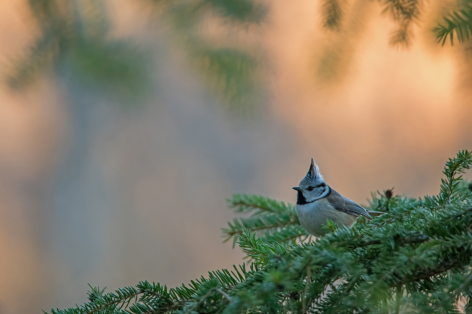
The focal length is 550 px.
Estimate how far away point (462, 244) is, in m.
0.346
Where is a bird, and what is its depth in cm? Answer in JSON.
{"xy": [324, 204], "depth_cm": 58.1}
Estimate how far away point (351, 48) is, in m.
0.448
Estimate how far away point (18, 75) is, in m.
0.421
